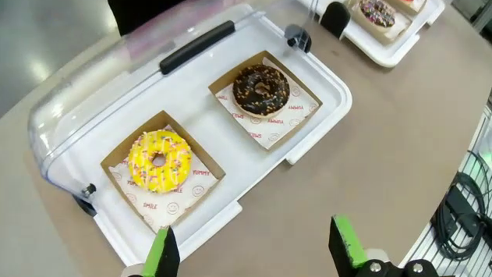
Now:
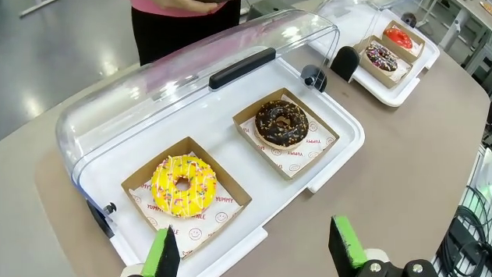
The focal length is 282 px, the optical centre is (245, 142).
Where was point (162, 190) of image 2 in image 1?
[138, 168]
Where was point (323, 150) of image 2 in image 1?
[306, 117]
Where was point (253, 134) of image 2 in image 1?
[232, 102]
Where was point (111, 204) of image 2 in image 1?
[91, 185]
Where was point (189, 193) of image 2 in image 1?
[163, 169]
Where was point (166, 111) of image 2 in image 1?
[119, 103]
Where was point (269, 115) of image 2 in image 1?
[246, 82]
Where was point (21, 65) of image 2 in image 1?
[19, 35]
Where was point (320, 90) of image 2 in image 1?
[305, 51]
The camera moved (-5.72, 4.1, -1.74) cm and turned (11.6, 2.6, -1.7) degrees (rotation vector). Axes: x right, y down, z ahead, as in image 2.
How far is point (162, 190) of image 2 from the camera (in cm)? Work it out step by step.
In image 1: (138, 168)
Lens distortion: too large to triangulate
Depth ~ 38.0 cm
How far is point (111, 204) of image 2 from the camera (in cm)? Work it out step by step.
In image 1: (91, 185)
Lens distortion: too large to triangulate
Depth ~ 34.2 cm
